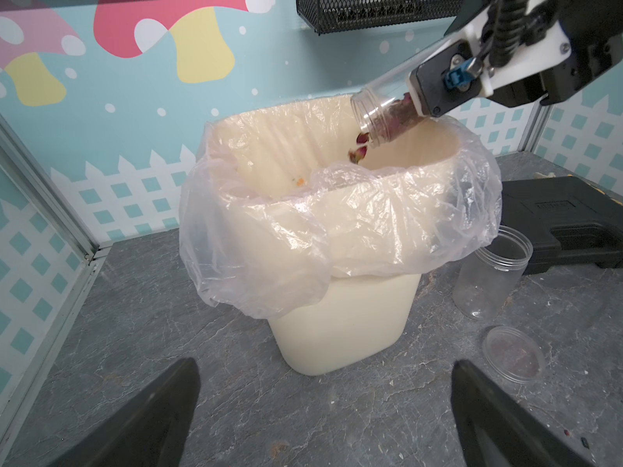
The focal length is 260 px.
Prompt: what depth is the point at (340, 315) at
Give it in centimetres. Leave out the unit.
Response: 25.4

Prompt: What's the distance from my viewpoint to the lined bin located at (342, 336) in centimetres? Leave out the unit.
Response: 28.4

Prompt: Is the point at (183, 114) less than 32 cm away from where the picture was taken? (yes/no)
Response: no

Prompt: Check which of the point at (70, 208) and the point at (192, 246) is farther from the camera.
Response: point at (70, 208)

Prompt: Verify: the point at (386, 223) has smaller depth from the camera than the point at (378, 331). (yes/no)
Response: yes

